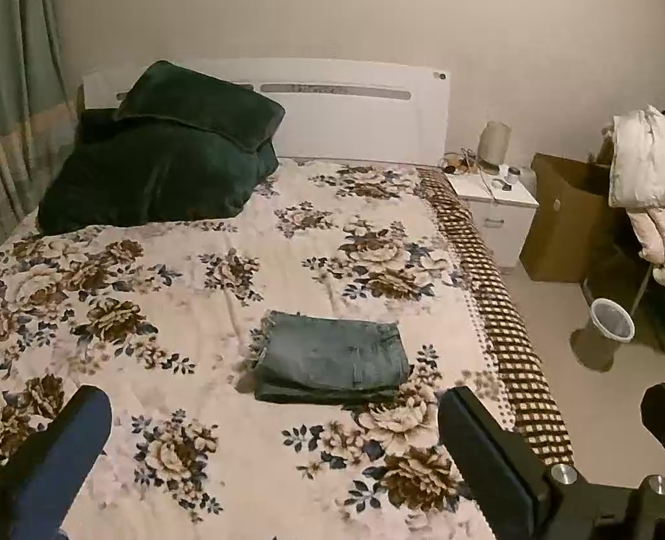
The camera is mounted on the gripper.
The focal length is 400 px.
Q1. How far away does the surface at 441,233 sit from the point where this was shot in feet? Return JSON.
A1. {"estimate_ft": 4.8}

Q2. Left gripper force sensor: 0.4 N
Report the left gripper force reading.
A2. 0.4 N

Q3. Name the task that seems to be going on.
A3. Folding clothing on a bed

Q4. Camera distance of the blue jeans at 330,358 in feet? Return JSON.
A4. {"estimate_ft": 2.9}

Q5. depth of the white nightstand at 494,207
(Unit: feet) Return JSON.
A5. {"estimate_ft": 6.2}

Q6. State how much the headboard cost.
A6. I can't tell the headboard's price from a photo.

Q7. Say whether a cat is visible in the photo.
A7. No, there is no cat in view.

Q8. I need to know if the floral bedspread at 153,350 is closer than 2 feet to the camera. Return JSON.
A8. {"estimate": false}

